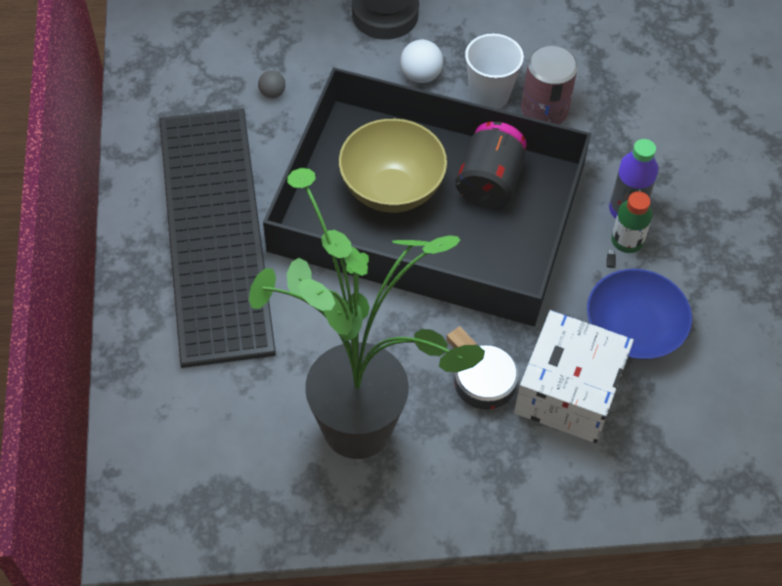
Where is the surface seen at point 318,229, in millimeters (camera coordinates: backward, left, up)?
(-1905, 106, 93)

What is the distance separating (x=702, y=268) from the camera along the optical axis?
188.4 cm

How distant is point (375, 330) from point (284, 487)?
0.263 metres

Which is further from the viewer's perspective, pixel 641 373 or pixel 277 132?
pixel 277 132

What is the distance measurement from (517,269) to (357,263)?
1.510ft

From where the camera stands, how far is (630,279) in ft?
6.053

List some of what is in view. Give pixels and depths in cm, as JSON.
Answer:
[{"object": "bottle", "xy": [634, 174], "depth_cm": 183.3}, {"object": "can", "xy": [549, 84], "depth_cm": 192.6}]

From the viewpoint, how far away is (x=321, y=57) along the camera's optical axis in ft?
6.834

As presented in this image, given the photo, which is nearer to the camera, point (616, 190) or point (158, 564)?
point (158, 564)

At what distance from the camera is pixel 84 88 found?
86.10 inches

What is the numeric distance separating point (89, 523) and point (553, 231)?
2.523ft

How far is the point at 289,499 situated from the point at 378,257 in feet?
1.166

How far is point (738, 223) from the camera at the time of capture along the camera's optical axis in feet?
6.320

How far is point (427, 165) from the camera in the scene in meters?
1.942

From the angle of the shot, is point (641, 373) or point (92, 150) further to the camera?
point (92, 150)

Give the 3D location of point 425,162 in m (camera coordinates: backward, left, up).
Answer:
(-1.945, -0.052, 0.194)

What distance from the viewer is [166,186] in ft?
6.324

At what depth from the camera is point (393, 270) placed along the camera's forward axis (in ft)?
4.953
